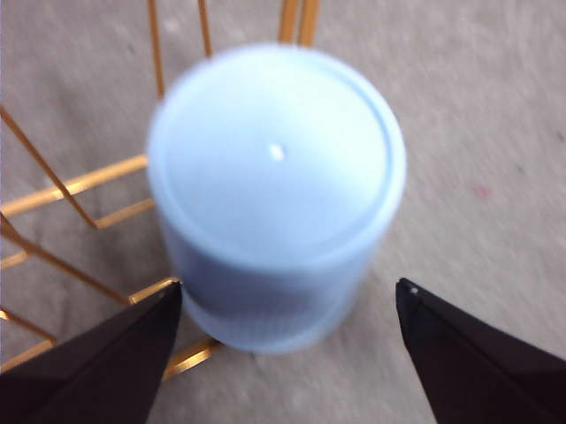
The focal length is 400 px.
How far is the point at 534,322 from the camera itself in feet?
0.735

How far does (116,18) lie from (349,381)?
0.312 metres

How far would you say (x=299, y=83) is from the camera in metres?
0.099

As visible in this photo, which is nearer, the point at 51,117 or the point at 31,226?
the point at 31,226

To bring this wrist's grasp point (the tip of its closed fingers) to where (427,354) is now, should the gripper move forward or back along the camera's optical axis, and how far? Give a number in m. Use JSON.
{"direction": "back", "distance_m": 0.023}

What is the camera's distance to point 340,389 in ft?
0.661

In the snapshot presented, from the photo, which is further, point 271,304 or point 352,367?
point 352,367

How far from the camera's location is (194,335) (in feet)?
0.686

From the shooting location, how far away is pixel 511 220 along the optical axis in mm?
255

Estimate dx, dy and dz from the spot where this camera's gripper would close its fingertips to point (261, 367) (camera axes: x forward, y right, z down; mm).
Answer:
(71, -14, 52)

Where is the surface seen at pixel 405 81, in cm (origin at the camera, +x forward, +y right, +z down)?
(30.9, 8.9, -10.1)

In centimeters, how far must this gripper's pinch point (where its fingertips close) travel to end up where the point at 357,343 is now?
9.8

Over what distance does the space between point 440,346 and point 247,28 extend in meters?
0.299

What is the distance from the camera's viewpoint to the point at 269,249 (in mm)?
79

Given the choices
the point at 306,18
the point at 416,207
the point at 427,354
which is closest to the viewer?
the point at 427,354

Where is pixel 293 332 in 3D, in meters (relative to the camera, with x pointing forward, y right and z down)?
(0.132, 0.001, 0.040)

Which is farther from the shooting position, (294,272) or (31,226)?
(31,226)

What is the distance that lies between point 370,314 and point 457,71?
212mm

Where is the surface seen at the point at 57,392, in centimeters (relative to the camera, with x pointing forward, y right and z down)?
(7.2, -4.1, 3.2)

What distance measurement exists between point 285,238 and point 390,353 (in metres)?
0.157

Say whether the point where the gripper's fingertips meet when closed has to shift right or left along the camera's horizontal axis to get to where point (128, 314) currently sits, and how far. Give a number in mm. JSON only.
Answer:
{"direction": "left", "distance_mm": 42}

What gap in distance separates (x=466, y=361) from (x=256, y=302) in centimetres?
5.0

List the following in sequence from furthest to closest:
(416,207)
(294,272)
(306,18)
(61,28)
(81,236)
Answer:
(61,28) → (416,207) → (81,236) → (306,18) → (294,272)

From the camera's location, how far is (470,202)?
0.851 ft

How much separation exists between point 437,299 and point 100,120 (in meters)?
0.244

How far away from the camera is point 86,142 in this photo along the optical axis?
0.852ft

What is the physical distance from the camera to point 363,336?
215 mm
